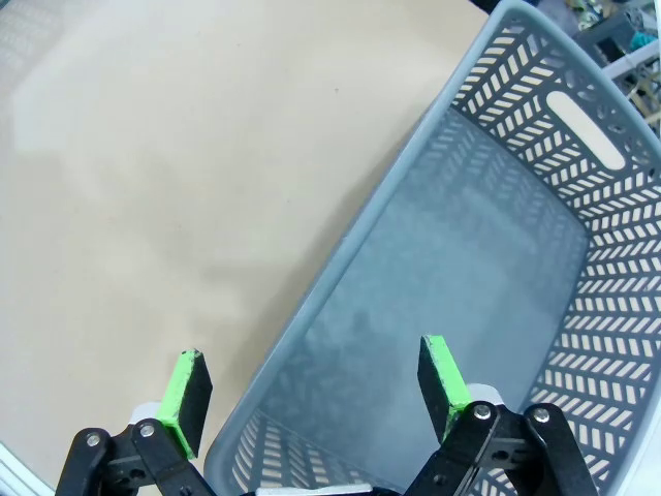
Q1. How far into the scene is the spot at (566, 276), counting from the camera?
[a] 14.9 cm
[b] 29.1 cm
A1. [b] 29.1 cm

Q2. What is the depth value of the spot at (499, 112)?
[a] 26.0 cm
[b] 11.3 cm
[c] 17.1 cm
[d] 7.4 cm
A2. [a] 26.0 cm

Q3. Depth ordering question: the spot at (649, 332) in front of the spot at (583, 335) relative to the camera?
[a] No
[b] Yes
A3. [b] Yes

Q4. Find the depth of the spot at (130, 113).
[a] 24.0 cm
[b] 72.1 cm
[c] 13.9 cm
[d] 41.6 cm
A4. [a] 24.0 cm

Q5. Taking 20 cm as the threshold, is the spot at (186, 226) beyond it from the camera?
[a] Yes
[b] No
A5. [a] Yes

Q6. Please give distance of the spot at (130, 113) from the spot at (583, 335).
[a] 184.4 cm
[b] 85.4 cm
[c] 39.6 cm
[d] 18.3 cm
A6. [c] 39.6 cm

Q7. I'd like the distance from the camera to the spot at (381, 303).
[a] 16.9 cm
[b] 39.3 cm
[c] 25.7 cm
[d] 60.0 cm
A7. [c] 25.7 cm

